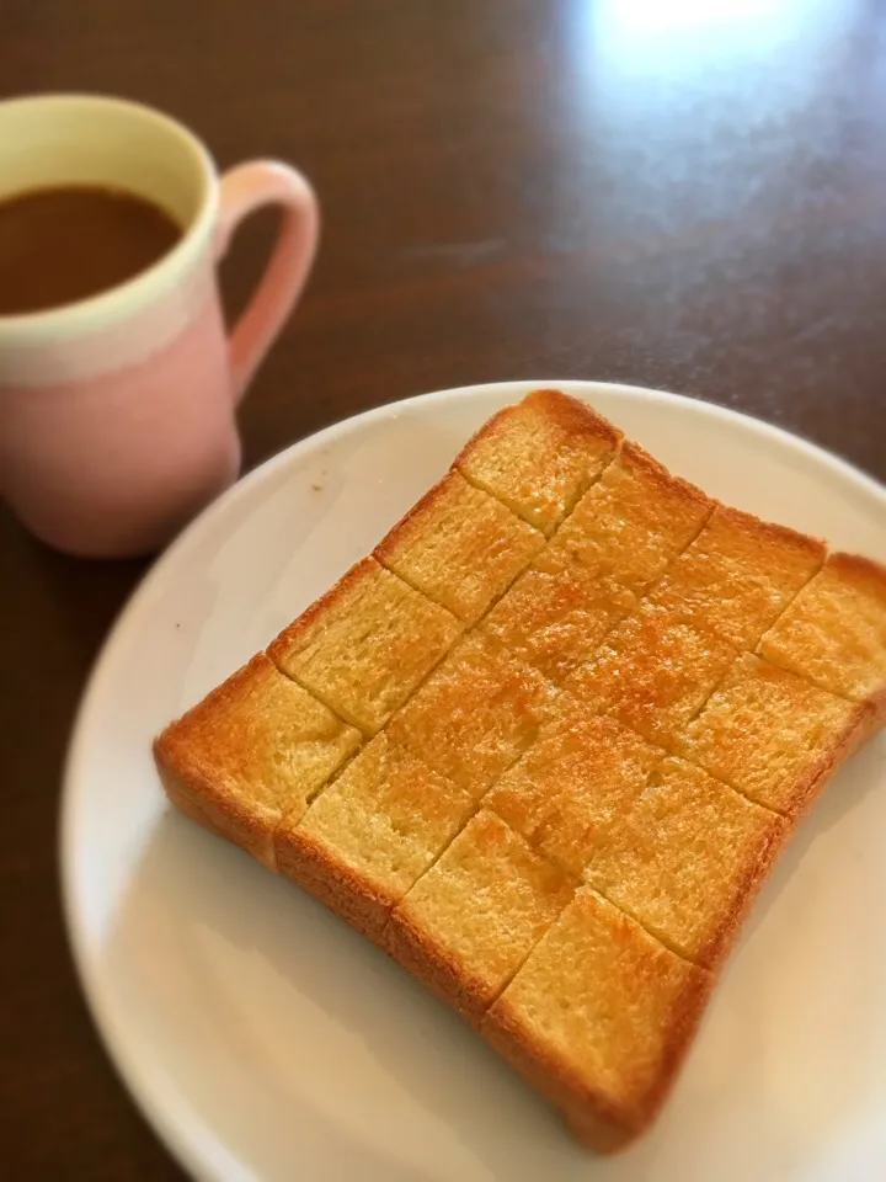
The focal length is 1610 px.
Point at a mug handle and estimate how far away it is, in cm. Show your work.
Position in the image: (281, 261)
Opposite edges: (236, 402), (273, 160)
Size in the image = sqrt((273 - 236)^2 + (402 - 160)^2) = 245 px
True size ≈ 5.3 cm
Depth = focal length * true size / size in the image = 1610 * 5.3 / 245 = 34.8 cm
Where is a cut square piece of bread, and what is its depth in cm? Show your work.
Position in the image: (599, 1020)
Opposite edges: (594, 892), (599, 1150)
Size in the image = sqrt((599 - 594)^2 + (1150 - 892)^2) = 258 px
True size ≈ 4.7 cm
Depth = focal length * true size / size in the image = 1610 * 4.7 / 258 = 29.3 cm
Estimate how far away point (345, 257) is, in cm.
41.3
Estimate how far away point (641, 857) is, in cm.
30.4
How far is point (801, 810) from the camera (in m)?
0.311
